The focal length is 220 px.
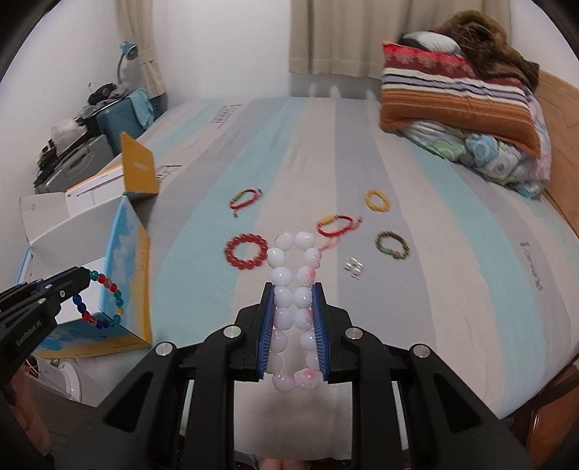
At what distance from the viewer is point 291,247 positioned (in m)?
0.135

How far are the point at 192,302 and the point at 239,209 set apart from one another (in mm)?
217

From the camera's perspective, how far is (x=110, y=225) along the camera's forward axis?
0.319 m

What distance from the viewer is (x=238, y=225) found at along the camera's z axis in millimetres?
411

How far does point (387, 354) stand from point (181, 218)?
0.463 meters

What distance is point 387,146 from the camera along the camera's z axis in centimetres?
69.4

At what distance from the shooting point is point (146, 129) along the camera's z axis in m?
0.985

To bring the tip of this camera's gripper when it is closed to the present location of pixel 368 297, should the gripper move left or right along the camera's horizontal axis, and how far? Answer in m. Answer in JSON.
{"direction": "right", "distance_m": 0.104}

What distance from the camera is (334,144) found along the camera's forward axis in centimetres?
68.5

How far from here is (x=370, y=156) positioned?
2.066 ft

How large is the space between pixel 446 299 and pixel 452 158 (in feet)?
2.091

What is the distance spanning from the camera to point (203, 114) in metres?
0.942

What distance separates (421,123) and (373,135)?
0.654 feet

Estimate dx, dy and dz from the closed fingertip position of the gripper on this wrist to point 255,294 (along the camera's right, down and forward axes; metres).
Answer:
(-0.060, 0.049, 0.182)

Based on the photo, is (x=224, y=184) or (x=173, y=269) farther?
(x=224, y=184)

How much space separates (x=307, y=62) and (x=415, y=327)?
3.690 ft

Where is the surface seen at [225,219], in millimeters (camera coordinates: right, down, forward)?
(-138, -31, 424)

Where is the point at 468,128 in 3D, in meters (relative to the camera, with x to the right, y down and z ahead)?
(0.609, -0.381, 0.542)

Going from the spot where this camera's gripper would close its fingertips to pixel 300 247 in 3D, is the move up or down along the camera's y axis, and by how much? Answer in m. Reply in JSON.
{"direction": "up", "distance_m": 0.030}

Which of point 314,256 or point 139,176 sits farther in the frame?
point 139,176

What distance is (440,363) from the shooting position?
0.052 m

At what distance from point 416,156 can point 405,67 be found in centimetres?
39.4

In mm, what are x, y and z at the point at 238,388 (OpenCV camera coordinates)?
(-71, 188, 222)

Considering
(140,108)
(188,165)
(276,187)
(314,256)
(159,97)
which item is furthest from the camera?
(159,97)

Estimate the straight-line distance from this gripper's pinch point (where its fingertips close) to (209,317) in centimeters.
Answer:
21.5

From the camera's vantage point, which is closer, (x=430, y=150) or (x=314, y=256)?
(x=314, y=256)

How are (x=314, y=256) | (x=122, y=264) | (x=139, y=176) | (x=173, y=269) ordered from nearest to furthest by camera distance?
(x=314, y=256), (x=122, y=264), (x=173, y=269), (x=139, y=176)
